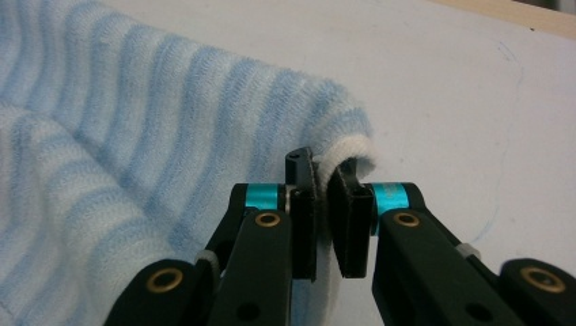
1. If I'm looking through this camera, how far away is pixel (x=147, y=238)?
3.9 inches
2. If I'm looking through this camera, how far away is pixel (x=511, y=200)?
5.7 inches
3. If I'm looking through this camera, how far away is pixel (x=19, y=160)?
5.4 inches
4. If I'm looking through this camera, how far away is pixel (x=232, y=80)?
6.0 inches
